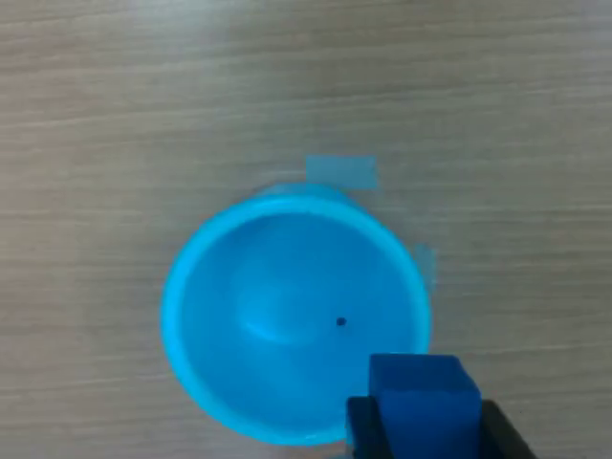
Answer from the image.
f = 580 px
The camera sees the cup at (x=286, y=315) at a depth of 11 inches.
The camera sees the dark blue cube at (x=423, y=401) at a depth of 6 inches.
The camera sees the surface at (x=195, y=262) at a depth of 8 inches.
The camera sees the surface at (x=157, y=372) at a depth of 12 inches.
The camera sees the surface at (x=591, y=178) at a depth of 11 inches.
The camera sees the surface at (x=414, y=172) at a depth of 11 inches.
